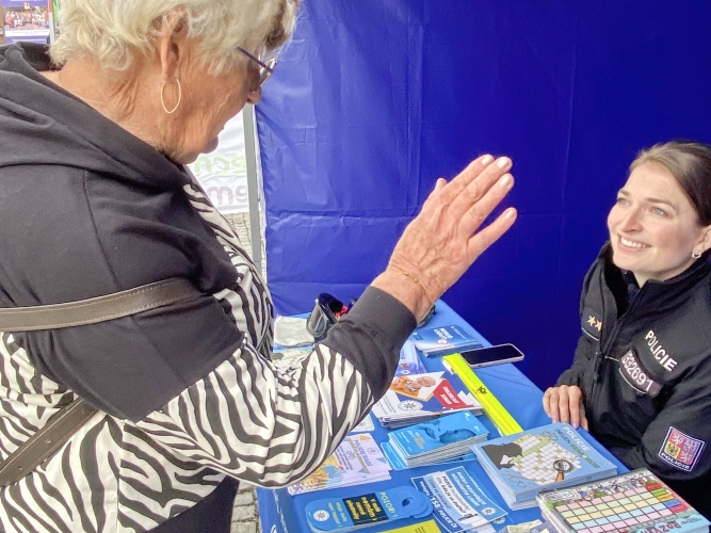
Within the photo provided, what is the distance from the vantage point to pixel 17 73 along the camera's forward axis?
2.39 ft

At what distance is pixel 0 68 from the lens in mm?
780

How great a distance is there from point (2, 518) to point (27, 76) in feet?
2.00

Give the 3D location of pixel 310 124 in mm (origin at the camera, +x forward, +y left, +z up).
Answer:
(2540, 198, 628)

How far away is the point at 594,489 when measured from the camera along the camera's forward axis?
1.18 m

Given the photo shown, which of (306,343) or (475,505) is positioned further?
(306,343)

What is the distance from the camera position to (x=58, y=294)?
62 centimetres

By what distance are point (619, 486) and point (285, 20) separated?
1.09 meters

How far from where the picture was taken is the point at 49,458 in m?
0.76

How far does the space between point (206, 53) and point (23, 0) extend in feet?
19.1

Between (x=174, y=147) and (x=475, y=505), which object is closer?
(x=174, y=147)

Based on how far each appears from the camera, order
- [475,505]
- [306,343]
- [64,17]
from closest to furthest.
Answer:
[64,17], [475,505], [306,343]

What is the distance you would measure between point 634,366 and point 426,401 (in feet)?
2.03

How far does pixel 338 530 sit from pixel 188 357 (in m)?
0.63

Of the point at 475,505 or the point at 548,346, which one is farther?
the point at 548,346

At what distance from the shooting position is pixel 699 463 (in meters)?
1.50

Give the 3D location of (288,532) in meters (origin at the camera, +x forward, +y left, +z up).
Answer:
(1.17, 0.14, -0.54)

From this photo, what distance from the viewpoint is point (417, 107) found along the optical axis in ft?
8.42

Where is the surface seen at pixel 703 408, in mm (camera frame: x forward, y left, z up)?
(1481, -897, -367)

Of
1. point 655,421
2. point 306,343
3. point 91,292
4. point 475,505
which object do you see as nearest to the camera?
point 91,292

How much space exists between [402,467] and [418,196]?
62.1 inches

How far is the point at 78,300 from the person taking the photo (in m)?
0.62

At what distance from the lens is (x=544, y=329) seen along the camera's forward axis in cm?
298
